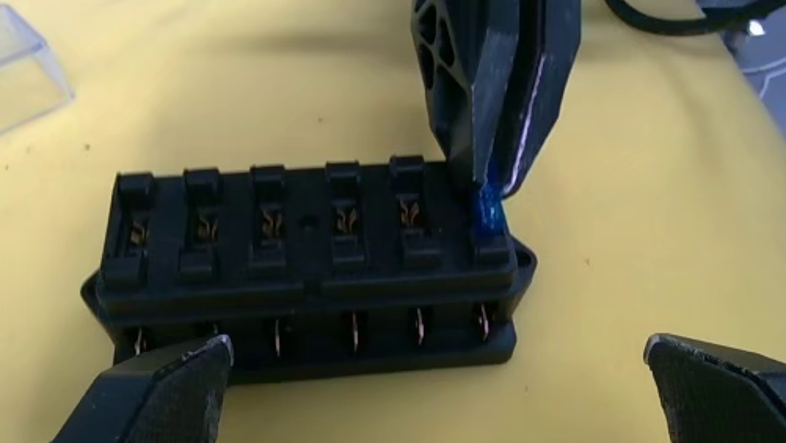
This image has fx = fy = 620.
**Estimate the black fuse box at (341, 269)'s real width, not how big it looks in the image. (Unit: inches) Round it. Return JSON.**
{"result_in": 2}

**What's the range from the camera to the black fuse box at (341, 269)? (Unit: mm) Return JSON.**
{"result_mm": 127}

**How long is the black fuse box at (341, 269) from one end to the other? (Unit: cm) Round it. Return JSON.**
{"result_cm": 10}

